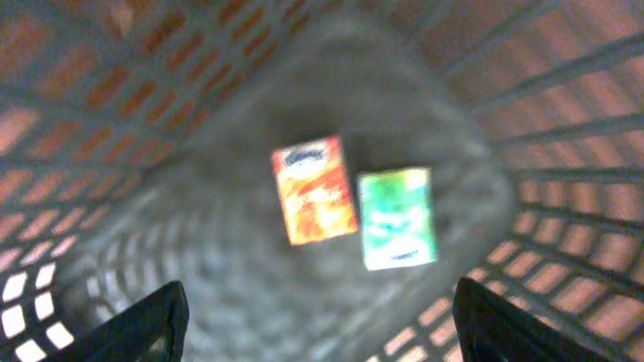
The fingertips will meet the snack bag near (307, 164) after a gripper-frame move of 1.1 cm left, 2.0 cm down and 14.7 cm forward.
